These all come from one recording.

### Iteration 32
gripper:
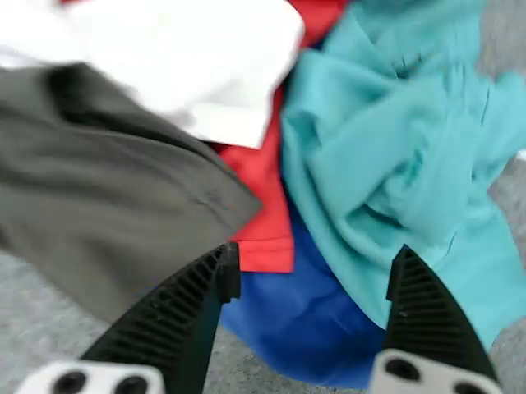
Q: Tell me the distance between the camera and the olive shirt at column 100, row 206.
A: 8.2 inches
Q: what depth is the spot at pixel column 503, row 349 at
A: 11.1 inches
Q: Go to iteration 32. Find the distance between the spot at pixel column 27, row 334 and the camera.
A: 8.7 inches
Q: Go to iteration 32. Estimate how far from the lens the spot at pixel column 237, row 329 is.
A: 8.8 inches

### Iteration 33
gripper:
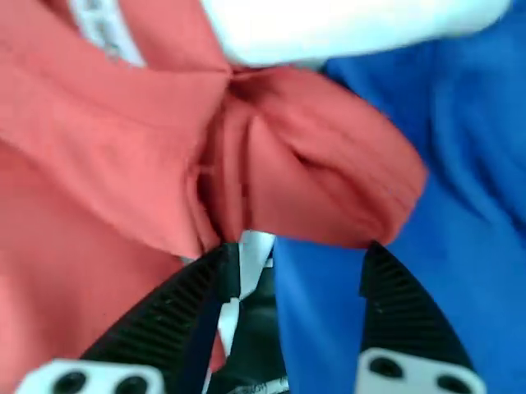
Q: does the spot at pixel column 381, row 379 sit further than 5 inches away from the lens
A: No
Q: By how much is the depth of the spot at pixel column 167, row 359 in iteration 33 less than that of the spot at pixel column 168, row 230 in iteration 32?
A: 4.9 inches
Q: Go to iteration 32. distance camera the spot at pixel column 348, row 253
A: 8.3 inches
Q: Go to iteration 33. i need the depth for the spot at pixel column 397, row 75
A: 5.2 inches
